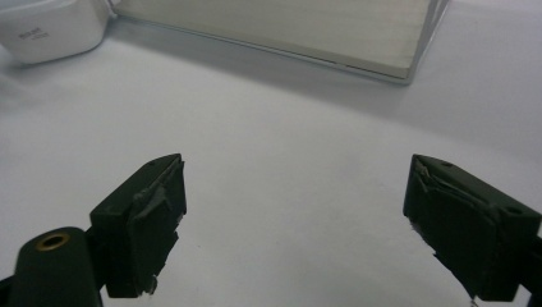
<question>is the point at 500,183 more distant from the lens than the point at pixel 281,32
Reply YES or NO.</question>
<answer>NO</answer>
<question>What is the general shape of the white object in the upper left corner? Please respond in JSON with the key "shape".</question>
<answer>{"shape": "box-like with rounded corners"}</answer>
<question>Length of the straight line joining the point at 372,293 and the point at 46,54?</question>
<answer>400 mm</answer>
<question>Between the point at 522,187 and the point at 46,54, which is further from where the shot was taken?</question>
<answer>the point at 46,54</answer>
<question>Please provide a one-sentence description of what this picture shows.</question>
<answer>The picture shows two dark gripper fingers with worn inner edges reaching in from the lower left and lower right, with a white object and part of a pale, flat-panelled item visible at the top.</answer>
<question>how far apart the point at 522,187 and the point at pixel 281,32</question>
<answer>231 mm</answer>
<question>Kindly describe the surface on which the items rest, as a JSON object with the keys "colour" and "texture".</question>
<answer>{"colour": "white or light grey", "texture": "smooth and plain"}</answer>
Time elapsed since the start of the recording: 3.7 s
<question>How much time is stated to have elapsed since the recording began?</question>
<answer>3.7 seconds</answer>
